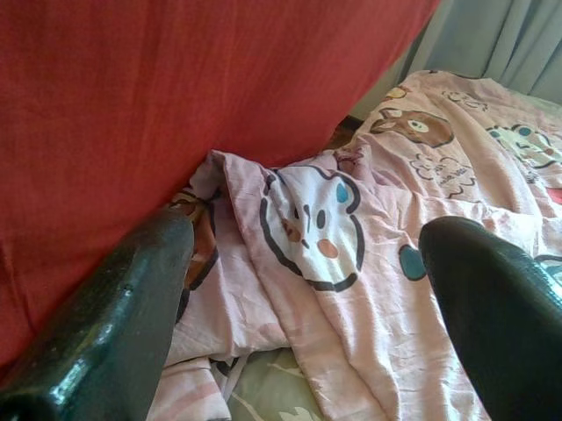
the surface at (32,105) camera distance	16 cm
the surface at (32,105) to the surface at (296,289) straight line	30 cm
estimated 3D distance, the surface at (413,403) to the surface at (465,320)	33 cm
larger camera distance the surface at (368,253) or the surface at (465,320)	the surface at (368,253)
lens-to-surface at (413,403) distance	35 cm
far object the surface at (296,289) vs the surface at (399,113)	the surface at (399,113)
the surface at (231,133) depth estimate	40 cm
